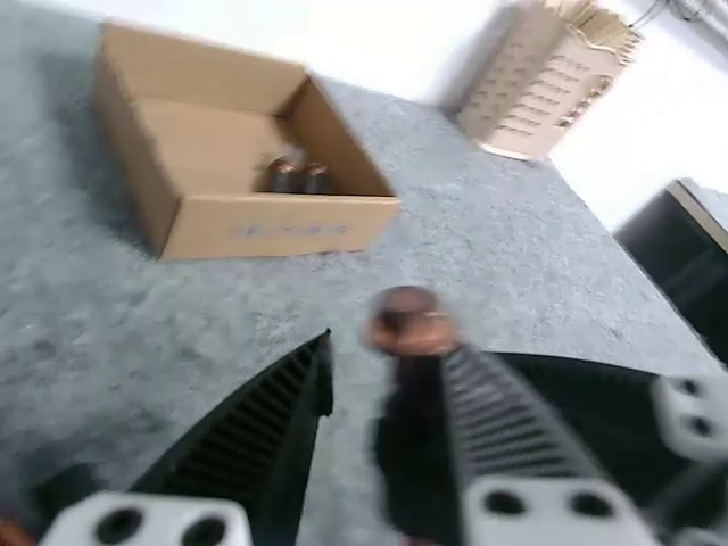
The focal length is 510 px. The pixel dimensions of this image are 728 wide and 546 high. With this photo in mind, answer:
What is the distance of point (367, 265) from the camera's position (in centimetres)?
35.7

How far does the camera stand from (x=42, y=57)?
331mm

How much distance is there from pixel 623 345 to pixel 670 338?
0.10 meters

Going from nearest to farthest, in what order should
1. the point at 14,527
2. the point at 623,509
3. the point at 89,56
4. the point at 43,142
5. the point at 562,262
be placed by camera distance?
the point at 623,509
the point at 14,527
the point at 43,142
the point at 89,56
the point at 562,262

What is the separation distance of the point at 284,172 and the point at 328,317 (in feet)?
0.37

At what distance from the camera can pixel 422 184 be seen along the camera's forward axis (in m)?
0.47

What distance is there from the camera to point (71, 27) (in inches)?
14.44

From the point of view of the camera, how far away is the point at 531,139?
1.967 feet

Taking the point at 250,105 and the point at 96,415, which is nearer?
the point at 96,415

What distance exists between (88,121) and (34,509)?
8.97 inches

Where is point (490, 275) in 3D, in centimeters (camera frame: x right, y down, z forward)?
(10.6, 0.2, 42.5)

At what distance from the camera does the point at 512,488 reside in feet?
0.25

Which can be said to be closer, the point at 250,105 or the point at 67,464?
the point at 67,464

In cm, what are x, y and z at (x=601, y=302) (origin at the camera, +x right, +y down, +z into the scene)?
(22.7, 2.8, 49.0)

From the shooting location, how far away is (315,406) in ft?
0.38

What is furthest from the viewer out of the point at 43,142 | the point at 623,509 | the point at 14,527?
the point at 43,142

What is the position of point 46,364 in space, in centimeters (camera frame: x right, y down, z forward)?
(-13.0, 3.7, 21.1)

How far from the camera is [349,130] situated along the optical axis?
1.242ft

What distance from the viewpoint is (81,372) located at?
21.6cm

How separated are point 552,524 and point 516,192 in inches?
20.64

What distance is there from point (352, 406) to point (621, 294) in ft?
1.22

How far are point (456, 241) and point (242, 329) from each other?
8.88 inches

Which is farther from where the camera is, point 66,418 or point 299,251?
point 299,251
